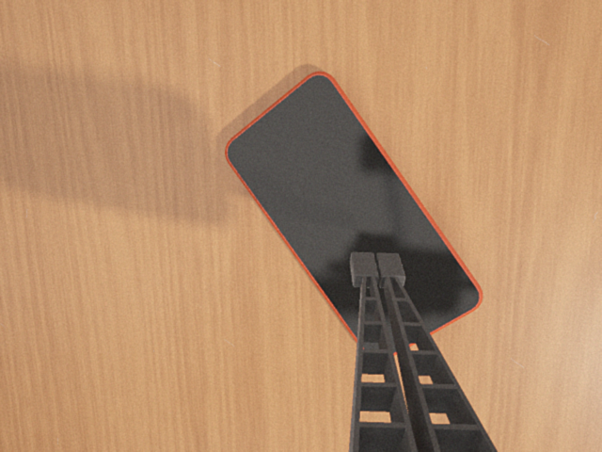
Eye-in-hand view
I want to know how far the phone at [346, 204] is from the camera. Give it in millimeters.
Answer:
201 mm
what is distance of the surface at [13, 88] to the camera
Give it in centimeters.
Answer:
23.4 cm
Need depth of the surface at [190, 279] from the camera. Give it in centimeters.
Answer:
23.4 cm
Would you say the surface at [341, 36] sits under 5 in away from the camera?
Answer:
No
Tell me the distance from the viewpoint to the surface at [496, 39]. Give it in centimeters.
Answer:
18.4 cm
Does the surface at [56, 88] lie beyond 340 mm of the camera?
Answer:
No
